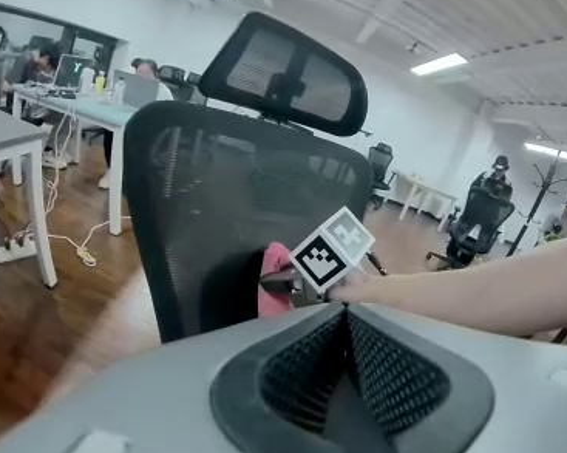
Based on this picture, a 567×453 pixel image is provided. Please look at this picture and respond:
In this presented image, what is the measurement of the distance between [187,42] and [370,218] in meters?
4.165

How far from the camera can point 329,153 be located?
0.438 metres

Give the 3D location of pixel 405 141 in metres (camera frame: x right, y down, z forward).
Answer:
(2.120, -1.498, 3.572)

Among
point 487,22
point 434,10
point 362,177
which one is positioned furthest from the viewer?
point 434,10

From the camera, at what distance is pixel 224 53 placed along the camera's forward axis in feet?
0.914

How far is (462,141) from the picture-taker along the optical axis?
3.340m

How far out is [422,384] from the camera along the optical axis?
6.0 centimetres

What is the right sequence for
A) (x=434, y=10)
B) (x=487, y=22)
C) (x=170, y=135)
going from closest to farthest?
(x=170, y=135) → (x=487, y=22) → (x=434, y=10)

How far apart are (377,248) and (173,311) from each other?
7.945 feet

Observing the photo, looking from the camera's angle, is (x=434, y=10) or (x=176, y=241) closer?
(x=176, y=241)

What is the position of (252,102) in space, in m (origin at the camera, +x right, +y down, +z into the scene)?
(-0.055, -0.193, 0.346)

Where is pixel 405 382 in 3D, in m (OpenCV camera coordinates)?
(0.039, 0.056, 0.068)

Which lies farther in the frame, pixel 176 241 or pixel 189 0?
pixel 189 0

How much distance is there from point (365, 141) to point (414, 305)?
13.045 feet

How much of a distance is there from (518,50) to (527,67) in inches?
10.52

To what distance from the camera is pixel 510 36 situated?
122.7cm

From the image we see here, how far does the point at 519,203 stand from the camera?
307.0 centimetres

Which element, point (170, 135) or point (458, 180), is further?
point (458, 180)

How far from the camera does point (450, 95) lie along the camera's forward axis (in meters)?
3.037

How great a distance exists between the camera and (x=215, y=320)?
373mm

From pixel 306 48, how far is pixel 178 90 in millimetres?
2175

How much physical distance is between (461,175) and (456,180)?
0.131m

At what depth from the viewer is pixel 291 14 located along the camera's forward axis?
2.932m
